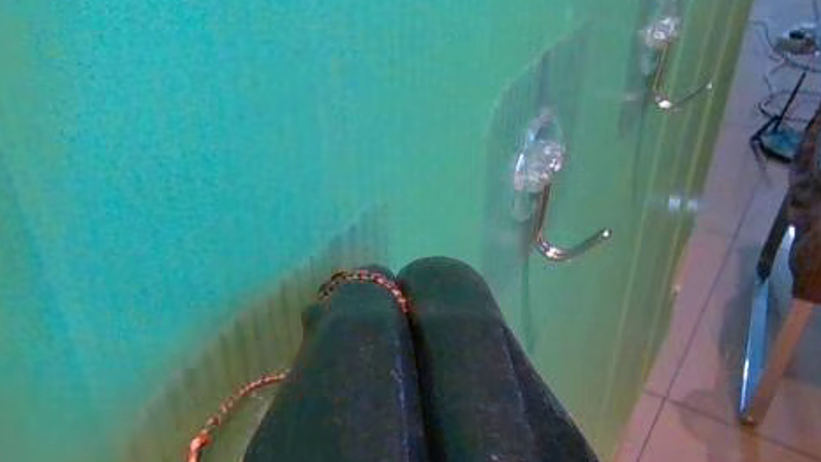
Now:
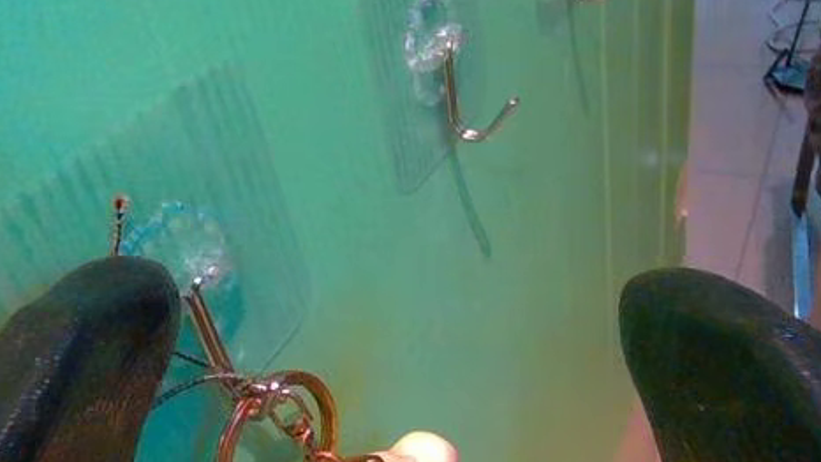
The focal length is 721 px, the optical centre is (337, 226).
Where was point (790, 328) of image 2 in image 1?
on the gripper
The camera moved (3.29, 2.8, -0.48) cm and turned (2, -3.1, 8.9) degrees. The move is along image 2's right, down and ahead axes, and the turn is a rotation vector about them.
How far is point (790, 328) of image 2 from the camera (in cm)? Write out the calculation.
Same point in image 1: it moves with the camera, so can't triangulate
Depth by eye ≈ 7.5 cm
